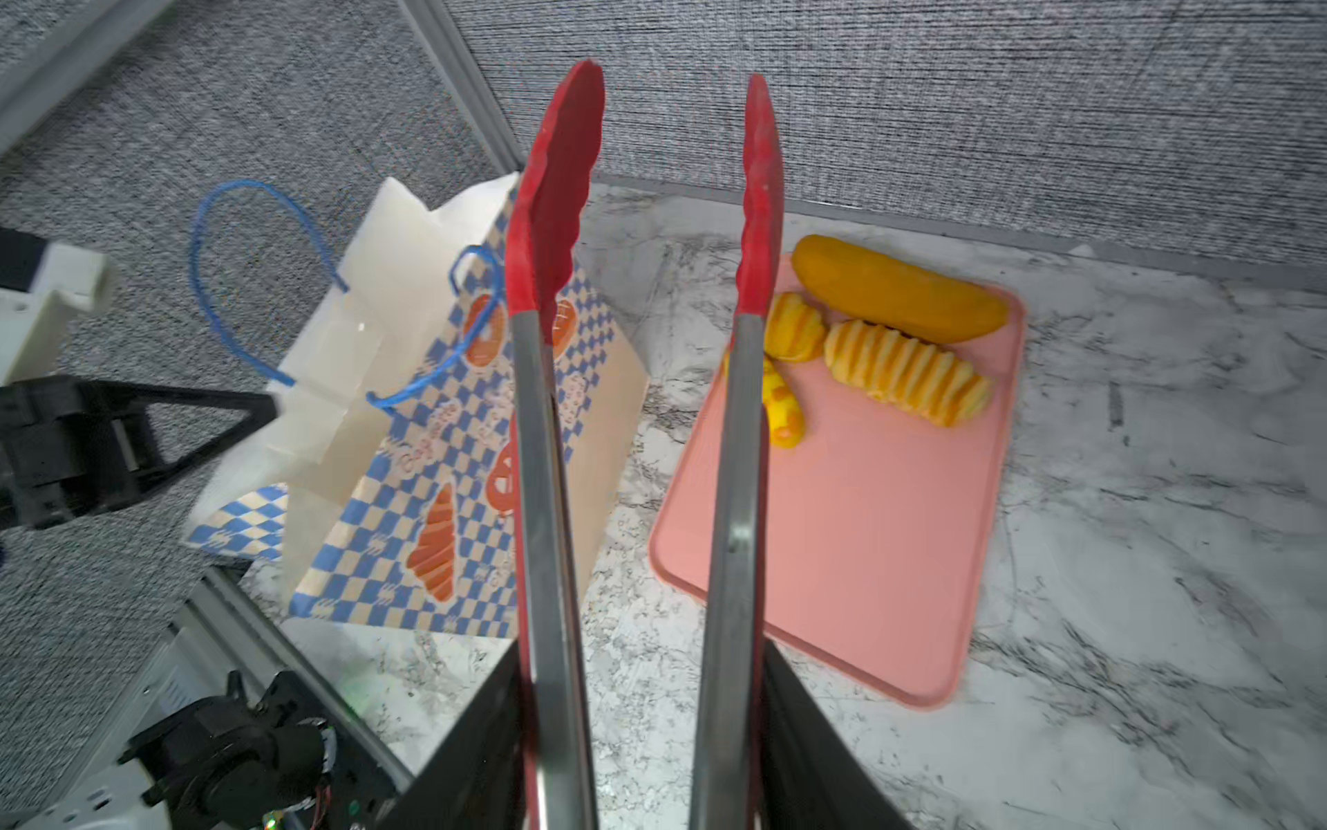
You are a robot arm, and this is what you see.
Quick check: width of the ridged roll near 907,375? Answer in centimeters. Roughly 6.4 centimeters.
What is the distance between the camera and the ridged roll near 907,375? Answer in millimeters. Roughly 426 millimeters.
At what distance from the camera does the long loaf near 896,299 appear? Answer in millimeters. Roughly 450 millimeters.
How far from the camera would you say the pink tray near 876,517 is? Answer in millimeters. Roughly 418 millimeters.
